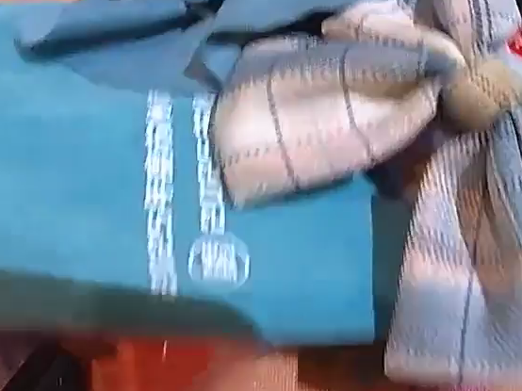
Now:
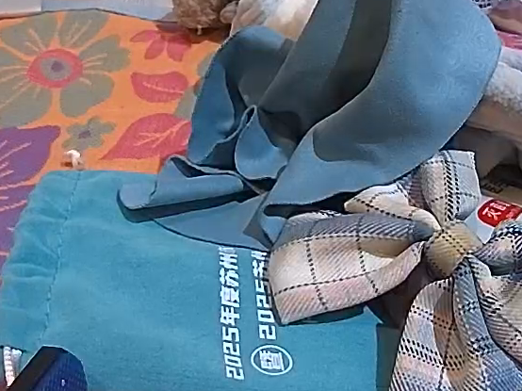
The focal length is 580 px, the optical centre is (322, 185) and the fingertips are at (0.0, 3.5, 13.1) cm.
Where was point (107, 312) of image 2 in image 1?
out of view
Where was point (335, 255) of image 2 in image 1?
[310, 102]
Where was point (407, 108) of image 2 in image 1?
out of view
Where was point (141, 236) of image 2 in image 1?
[42, 87]
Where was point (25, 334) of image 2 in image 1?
out of view
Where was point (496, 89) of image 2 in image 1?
out of view
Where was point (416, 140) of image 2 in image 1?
out of view
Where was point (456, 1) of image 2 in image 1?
out of view
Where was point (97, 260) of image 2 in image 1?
out of view
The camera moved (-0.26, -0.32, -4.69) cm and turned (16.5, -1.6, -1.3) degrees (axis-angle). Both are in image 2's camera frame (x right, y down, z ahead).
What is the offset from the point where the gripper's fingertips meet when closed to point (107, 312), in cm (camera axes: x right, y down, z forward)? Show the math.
Same point in image 1: out of view, so can't triangulate
Depth by eye: about 13.2 cm
Right of the camera: about -5.2 cm
Down from the camera: about 3.1 cm
From the fingertips = (right, down, depth) - fingertips = (-5.2, 3.1, 13.2) - (0.0, 3.5, 13.1) = (-5.2, -0.4, 0.1) cm
Would the fingertips close on that exact spot? no
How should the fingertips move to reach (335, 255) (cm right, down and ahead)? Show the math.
Same point in image 1: (310, 102)
Lens distortion: small
Without the rotation = (310, 102) rotated by (-16.5, 1.6, 1.3) degrees = (326, 270)
Disparity in y = 270 - 255 = 15 px
Pixels from centre = 270 - 185 = 85 px
Depth = (focal length * move down - pixels from centre * move ahead) / disparity = (580 * (-0.32) - 85 * (-4.69)) / 15 = (-185.6 - (-398.65)) / 15 = 213.05 / 15 = 14.2 cm
Right of the camera = (x - centre x) * depth / focal length = (335 - 322) * 14.2 / 580 = 0.3 cm
Down from the camera = (y - centre y) * depth / focal length = (255 - 185) * 14.2 / 580 = 1.7 cm
From the fingertips = (right, down, depth) - fingertips = (0.3, 1.7, 14.2) - (0.0, 3.5, 13.1) = (0.3, -1.8, 1.1) cm
Would the fingertips close on that exact spot? no
